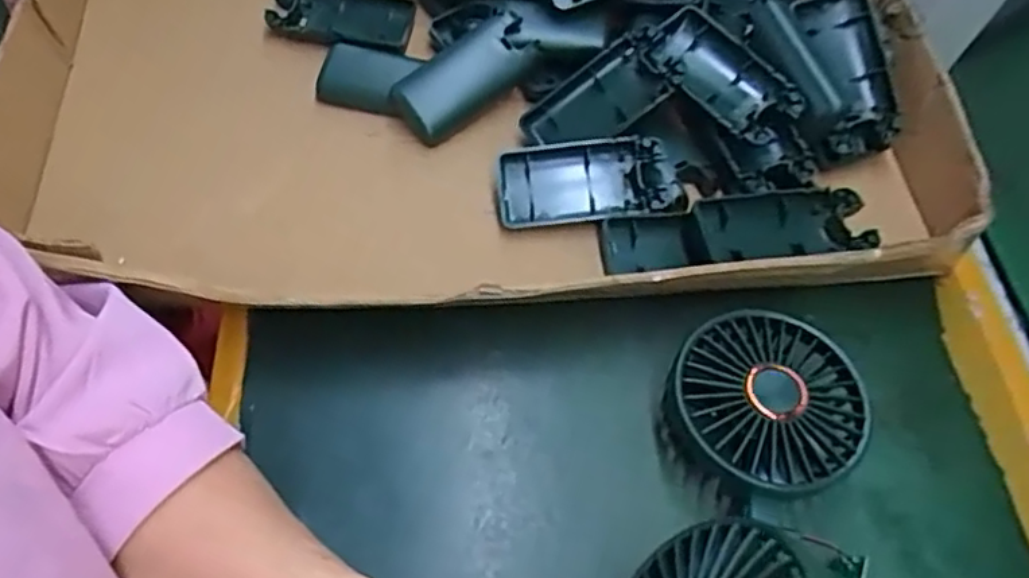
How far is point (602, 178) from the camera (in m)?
0.435
